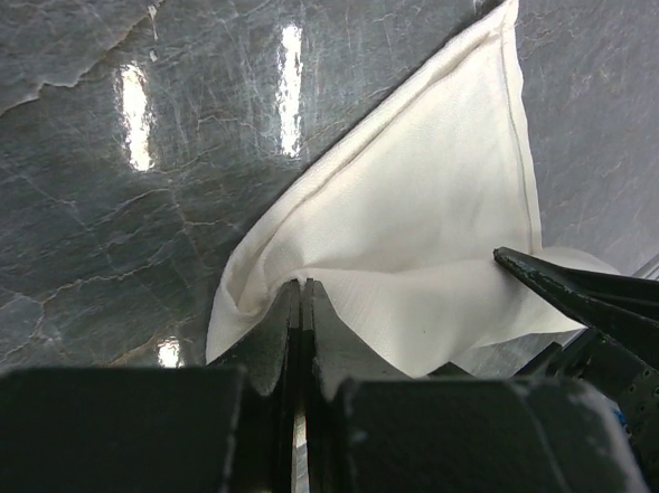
The cloth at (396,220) — how far ahead of the fingertips along the approach axis? Use cm. Round it.
Answer: 4 centimetres.
Which way to the cloth from the tool tip, left or right?
Answer: Right.
